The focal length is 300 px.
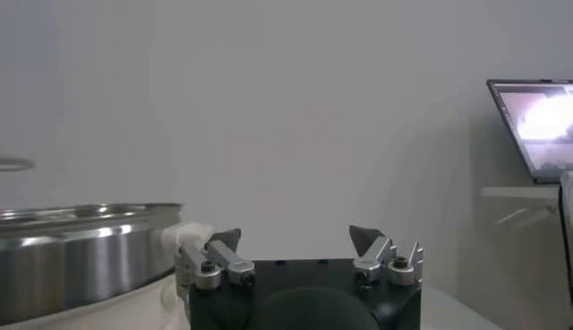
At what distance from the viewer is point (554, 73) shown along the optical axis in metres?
0.742

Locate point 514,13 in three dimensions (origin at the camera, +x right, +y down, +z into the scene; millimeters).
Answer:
(573, -396, 741)

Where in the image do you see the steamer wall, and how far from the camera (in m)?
(81,256), 0.257 m

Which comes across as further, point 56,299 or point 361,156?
point 361,156

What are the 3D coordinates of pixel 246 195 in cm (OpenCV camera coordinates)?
(-10.0, 6.1, 70.8)

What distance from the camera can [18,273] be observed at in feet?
0.758

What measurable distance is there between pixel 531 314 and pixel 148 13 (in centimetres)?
116.0

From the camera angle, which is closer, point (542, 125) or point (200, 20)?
point (542, 125)

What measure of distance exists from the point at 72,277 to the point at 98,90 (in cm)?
58.7

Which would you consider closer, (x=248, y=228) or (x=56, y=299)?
(x=56, y=299)

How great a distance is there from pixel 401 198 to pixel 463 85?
323 millimetres

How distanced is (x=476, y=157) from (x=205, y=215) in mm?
678

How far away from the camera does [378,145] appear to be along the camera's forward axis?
72.3cm

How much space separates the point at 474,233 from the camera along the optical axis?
71.3 cm

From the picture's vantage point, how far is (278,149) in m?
0.715

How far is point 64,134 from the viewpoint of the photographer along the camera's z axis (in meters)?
0.685

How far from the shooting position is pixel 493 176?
2.364 feet

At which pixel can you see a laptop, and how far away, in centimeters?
[535,125], 61.3 centimeters

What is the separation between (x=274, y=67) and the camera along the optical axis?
2.356 feet
